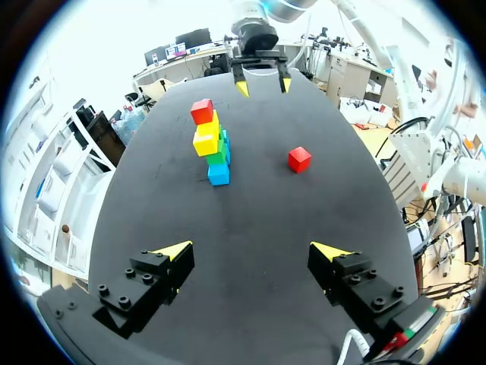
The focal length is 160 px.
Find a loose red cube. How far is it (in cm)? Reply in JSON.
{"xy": [300, 159], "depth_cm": 26.5}
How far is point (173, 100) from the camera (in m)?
0.542
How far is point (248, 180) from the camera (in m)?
0.285
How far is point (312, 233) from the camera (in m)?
0.222
